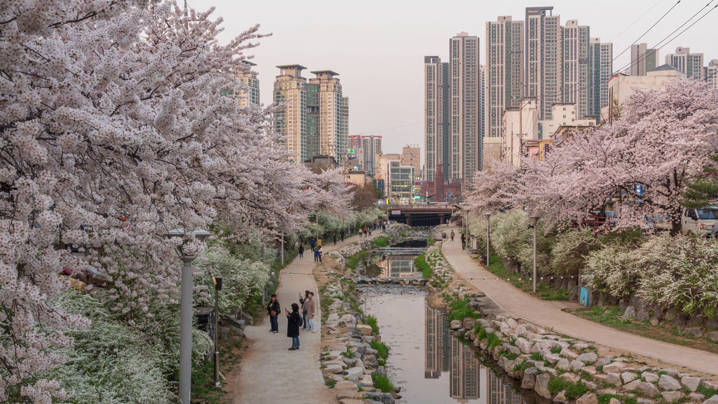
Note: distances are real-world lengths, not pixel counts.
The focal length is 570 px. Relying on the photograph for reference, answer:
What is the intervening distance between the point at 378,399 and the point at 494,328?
9155 mm

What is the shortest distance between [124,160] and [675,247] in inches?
639

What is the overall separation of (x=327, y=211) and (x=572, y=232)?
72.9ft

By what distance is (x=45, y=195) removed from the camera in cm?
421

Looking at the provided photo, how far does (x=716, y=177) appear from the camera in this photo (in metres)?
18.6

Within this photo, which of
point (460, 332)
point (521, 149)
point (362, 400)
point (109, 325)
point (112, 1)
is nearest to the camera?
point (112, 1)

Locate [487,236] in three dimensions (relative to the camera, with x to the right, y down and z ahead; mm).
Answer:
(8559, 2294, 38031)

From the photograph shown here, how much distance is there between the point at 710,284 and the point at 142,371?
43.7 feet

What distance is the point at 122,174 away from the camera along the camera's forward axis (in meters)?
5.86

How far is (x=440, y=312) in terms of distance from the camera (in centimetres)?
2873

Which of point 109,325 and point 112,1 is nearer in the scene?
point 112,1

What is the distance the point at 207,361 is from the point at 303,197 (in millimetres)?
11456

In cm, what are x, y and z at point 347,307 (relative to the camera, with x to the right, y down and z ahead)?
(-48, 444, 2402)

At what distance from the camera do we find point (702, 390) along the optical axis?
11.8 meters

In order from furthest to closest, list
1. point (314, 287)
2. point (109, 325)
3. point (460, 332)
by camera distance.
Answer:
point (314, 287)
point (460, 332)
point (109, 325)

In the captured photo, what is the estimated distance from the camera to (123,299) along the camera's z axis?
10.4 meters

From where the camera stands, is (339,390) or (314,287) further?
(314,287)

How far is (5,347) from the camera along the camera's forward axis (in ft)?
21.1

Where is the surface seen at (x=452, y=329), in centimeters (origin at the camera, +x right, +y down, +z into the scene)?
(399, 542, 2428)

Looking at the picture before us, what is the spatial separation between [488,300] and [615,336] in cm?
872

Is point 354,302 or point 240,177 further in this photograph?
point 354,302

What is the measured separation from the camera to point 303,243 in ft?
171

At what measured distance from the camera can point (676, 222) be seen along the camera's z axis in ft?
69.7
